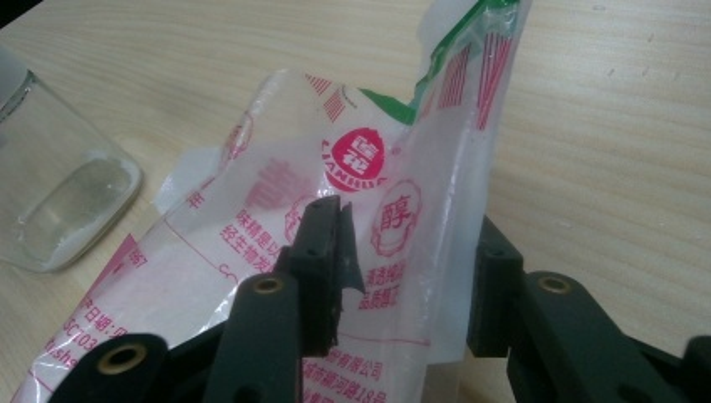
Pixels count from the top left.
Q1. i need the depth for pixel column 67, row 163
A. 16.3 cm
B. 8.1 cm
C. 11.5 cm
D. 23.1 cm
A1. A. 16.3 cm

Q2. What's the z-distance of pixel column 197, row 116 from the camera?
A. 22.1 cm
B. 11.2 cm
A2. A. 22.1 cm

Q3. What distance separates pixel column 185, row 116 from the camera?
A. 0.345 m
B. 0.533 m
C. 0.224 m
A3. C. 0.224 m

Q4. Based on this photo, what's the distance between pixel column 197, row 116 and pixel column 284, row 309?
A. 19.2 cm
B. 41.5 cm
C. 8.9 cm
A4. A. 19.2 cm

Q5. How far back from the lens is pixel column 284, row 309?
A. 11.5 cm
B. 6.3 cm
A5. B. 6.3 cm

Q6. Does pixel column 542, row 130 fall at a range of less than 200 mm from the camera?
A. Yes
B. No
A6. A. Yes

